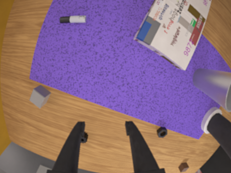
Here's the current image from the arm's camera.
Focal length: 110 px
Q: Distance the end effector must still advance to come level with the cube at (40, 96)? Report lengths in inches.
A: 3.5 inches
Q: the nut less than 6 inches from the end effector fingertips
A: No
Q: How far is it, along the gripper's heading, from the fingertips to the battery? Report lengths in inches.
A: 5.4 inches
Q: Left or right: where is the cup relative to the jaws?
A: Right
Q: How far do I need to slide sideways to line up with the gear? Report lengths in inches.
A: 2.0 inches to the left
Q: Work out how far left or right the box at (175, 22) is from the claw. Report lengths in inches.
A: 5.1 inches to the right
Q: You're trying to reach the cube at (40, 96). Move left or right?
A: Left
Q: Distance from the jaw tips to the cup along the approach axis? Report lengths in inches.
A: 1.1 inches
